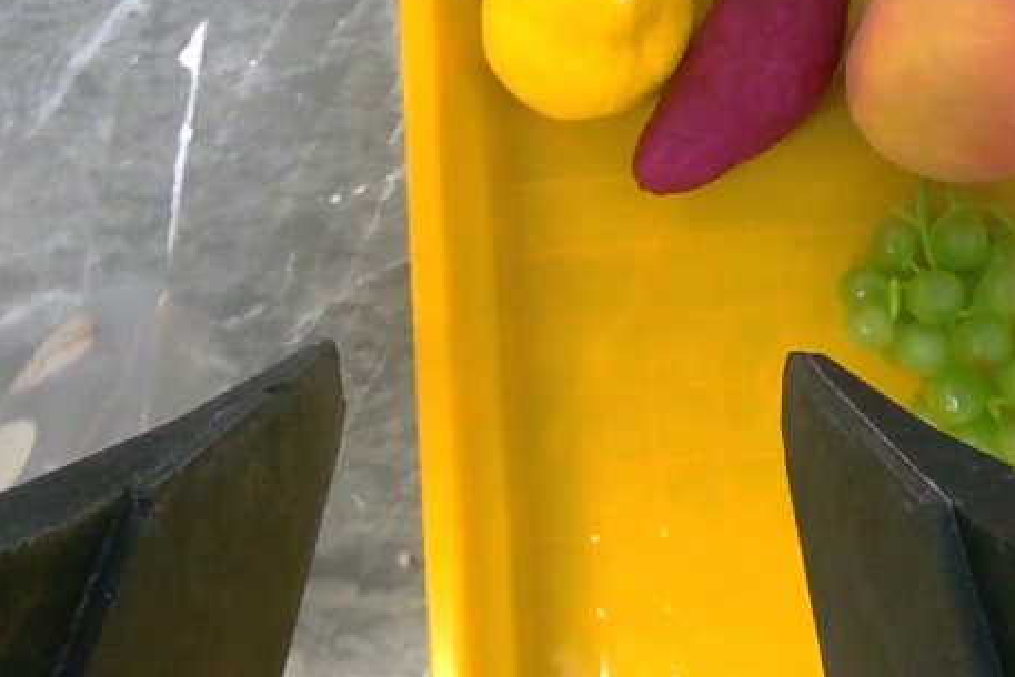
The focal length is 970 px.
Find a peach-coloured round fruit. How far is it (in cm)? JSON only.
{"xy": [960, 54], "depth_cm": 29.5}
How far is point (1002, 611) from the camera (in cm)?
6.9
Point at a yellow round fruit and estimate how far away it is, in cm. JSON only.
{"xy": [585, 21], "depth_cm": 30.8}
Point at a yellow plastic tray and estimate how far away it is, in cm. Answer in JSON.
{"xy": [420, 207], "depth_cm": 32.1}
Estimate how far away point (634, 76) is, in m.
0.34
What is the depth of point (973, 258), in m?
0.32
